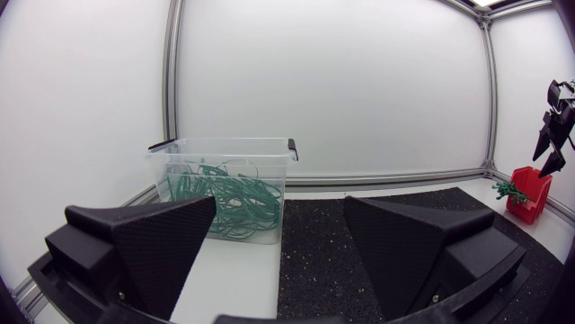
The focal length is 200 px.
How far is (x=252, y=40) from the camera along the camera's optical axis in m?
0.567

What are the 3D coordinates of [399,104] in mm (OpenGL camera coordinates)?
(400, 140, -585)

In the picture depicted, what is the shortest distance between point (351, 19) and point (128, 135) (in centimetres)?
73.8

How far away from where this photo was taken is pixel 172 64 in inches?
21.63

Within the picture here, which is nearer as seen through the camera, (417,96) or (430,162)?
(417,96)

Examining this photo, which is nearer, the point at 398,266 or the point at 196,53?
the point at 398,266

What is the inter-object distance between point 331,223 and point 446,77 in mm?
694

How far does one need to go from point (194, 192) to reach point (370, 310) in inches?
12.99

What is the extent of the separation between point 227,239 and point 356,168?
46.1 cm

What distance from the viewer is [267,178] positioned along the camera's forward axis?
1.028 feet

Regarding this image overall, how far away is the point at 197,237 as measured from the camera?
8.2 cm

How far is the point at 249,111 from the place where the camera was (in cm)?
61.2

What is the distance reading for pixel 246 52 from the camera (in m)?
0.575

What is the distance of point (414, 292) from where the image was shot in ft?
0.135

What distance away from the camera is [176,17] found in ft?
1.697

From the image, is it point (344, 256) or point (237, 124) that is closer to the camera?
point (344, 256)

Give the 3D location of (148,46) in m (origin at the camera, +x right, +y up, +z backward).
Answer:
(-0.384, 0.295, -0.456)

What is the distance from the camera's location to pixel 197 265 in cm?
27.7

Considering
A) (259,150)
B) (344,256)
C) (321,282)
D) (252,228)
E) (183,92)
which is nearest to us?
(321,282)

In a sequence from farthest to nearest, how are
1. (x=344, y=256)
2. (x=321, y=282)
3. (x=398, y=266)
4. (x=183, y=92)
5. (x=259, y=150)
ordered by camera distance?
(x=183, y=92) > (x=259, y=150) > (x=344, y=256) > (x=321, y=282) > (x=398, y=266)

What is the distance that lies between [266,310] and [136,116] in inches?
20.84

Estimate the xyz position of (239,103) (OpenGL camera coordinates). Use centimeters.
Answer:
(-12.2, 13.2, -60.9)

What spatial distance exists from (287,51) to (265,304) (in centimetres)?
61.4
